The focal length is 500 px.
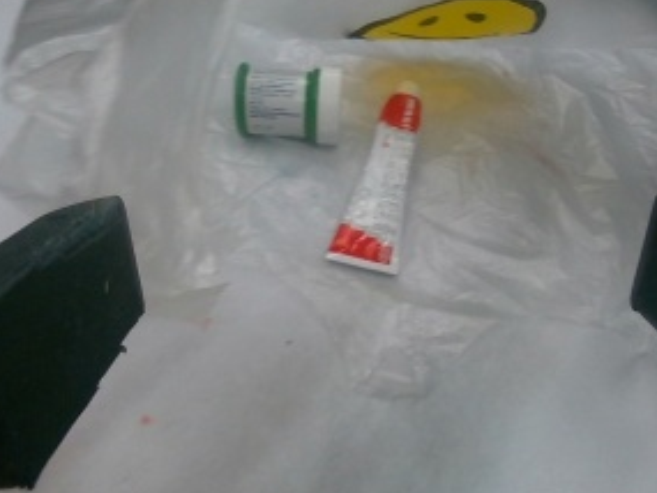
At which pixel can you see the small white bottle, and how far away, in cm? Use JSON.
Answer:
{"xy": [291, 104], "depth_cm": 25.9}

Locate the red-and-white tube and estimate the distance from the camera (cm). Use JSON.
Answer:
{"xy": [374, 183], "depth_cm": 25.6}

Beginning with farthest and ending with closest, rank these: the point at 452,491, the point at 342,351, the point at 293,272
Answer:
the point at 293,272 → the point at 342,351 → the point at 452,491

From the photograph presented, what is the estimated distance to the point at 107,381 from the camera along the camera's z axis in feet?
0.638

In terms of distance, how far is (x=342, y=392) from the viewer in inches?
7.70

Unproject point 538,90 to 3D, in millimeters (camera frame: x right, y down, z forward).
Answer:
(139, -103, 322)

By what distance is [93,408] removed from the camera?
0.188 meters

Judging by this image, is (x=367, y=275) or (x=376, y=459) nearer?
(x=376, y=459)

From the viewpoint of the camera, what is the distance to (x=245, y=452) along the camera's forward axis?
0.181 metres

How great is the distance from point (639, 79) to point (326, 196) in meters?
0.252

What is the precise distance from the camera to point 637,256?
245mm

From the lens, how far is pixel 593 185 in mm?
274

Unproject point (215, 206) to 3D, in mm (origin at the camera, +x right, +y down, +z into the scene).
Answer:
(-55, -20, 252)

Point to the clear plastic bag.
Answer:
(519, 279)

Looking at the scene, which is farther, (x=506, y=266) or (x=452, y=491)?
(x=506, y=266)

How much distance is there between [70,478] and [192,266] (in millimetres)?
92

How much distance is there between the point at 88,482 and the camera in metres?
0.173

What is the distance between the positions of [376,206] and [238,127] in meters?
0.085

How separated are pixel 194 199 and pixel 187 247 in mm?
31

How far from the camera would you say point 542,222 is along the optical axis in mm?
255
